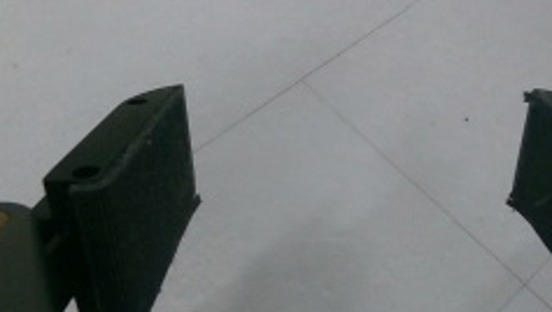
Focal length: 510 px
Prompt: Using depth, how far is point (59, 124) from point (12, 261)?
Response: ~10.4 cm

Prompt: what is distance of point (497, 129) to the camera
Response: ~15.2 cm

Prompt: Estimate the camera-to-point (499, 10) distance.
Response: ~17.8 cm

